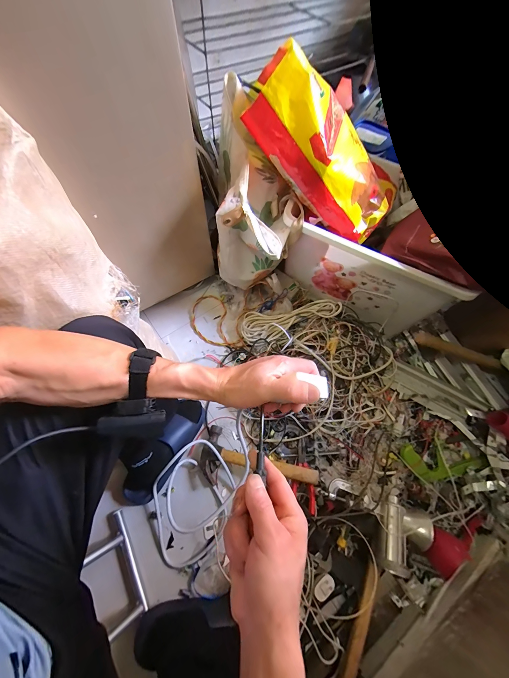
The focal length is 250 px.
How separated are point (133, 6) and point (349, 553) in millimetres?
1060

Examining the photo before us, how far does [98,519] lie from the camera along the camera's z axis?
2.095ft

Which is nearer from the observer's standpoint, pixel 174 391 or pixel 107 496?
pixel 174 391

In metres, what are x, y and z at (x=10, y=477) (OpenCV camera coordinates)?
(-0.285, 0.163, 0.295)

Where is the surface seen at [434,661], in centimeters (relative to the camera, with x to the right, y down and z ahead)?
(31.8, 56.9, 44.4)

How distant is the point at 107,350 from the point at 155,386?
6.6 cm

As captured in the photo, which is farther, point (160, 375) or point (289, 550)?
point (160, 375)

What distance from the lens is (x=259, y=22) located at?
3.426ft

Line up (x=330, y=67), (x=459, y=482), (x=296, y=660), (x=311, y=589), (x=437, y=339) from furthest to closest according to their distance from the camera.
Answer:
(x=330, y=67) → (x=437, y=339) → (x=459, y=482) → (x=311, y=589) → (x=296, y=660)

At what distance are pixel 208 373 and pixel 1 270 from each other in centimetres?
23.2

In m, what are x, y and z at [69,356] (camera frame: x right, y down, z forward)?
(-0.194, 0.019, 0.265)

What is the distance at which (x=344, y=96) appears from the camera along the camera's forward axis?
3.140 ft

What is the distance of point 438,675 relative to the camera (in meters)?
0.42

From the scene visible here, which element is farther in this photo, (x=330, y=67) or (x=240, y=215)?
(x=330, y=67)

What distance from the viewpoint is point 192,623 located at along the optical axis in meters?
0.51

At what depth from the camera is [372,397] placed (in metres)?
0.76

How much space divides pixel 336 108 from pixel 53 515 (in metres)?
0.90

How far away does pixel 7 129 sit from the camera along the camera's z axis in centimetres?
29.5

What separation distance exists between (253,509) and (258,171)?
28.04 inches

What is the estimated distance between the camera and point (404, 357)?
2.635 ft

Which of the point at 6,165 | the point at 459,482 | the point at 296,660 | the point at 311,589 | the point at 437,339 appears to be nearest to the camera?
the point at 296,660

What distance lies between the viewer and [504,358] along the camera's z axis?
2.402 feet

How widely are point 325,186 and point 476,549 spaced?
92.2 cm
